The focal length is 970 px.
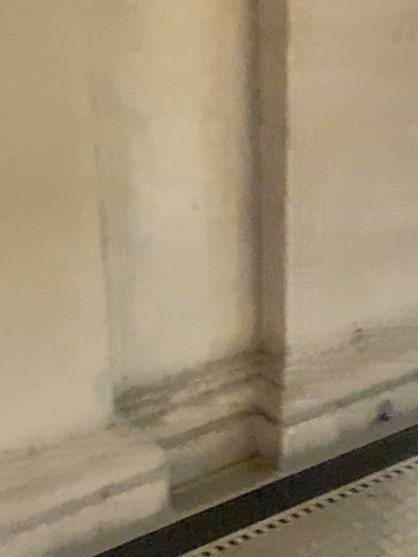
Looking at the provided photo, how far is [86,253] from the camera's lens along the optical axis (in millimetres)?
2289

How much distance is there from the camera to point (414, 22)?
8.61 feet

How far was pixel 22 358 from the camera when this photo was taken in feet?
7.34

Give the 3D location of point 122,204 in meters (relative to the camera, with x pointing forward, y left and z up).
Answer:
(2.39, 0.21, 0.19)

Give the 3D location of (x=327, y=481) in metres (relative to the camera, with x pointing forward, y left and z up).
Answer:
(2.66, -0.32, -0.55)

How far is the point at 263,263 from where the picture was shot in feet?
8.78

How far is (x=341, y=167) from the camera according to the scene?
8.71 ft

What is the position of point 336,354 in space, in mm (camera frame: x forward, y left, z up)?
(2808, -361, -216)

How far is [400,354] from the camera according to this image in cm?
292

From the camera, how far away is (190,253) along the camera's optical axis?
2.56 meters

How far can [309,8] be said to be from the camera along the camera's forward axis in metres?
2.43

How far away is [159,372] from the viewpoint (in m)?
2.61

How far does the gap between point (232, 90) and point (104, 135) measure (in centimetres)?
38
